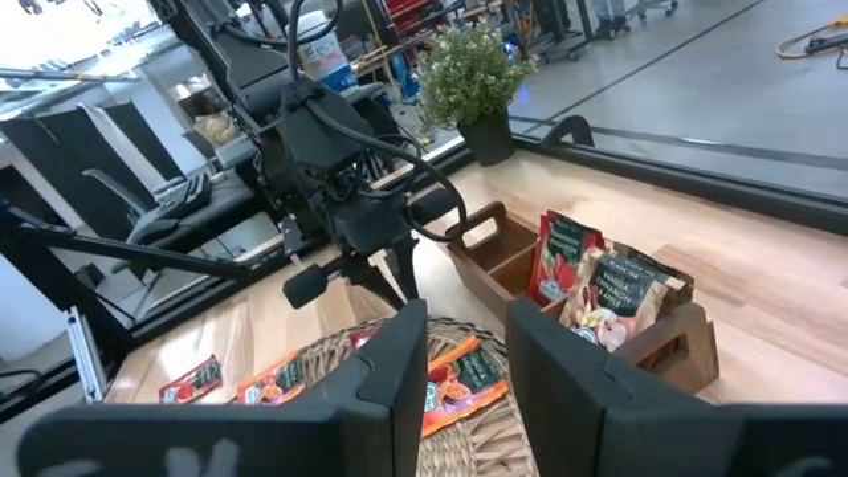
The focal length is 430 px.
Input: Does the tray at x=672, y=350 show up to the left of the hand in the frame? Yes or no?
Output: No
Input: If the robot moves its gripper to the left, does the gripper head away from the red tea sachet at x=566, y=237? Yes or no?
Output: Yes
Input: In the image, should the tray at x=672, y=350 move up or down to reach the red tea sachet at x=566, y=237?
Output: Up
